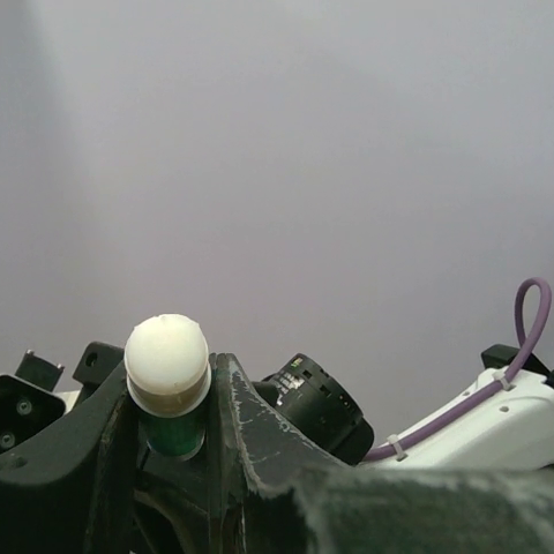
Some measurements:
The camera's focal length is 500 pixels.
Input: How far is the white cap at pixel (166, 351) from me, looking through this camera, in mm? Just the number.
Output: 106
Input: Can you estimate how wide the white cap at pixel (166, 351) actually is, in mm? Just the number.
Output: 18
